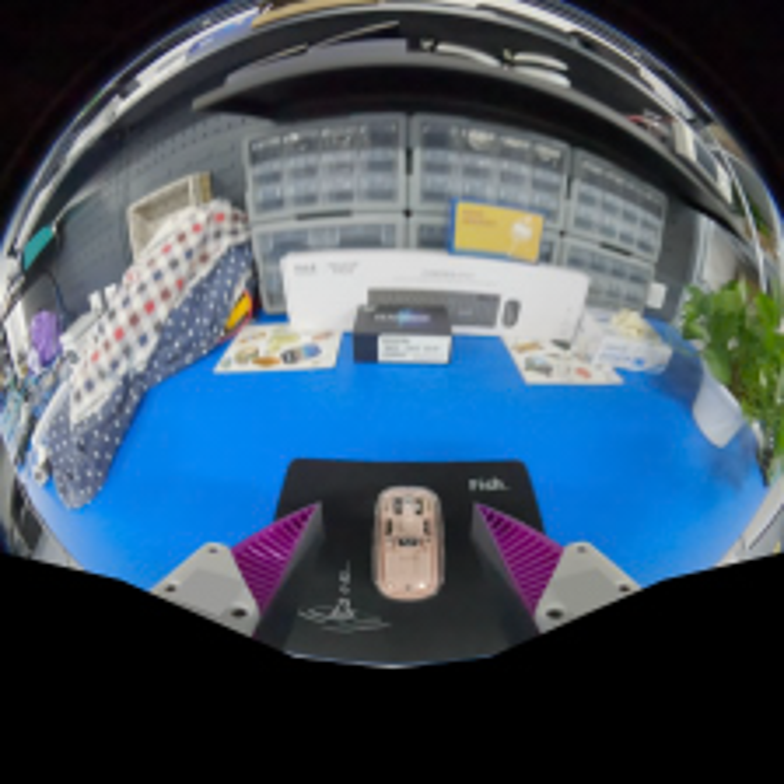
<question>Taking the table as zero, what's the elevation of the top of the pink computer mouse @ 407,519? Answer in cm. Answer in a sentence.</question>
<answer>It reaches 2.4 cm.</answer>
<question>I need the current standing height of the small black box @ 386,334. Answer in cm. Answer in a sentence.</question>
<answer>It's 5.7 cm tall.</answer>
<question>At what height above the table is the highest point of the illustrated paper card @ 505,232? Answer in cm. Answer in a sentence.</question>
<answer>Its top is 22.6 cm up.</answer>
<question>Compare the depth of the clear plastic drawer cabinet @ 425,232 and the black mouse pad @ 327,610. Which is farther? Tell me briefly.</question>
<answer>Farther: the clear plastic drawer cabinet</answer>
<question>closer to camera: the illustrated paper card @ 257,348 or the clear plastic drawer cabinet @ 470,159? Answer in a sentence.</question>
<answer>The nearer one is the clear plastic drawer cabinet.</answer>
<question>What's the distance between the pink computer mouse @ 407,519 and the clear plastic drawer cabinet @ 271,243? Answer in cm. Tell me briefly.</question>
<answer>Straight line: 51.3 cm.</answer>
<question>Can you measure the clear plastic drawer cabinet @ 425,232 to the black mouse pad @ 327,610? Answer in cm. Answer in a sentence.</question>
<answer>They're about 54.4 cm apart.</answer>
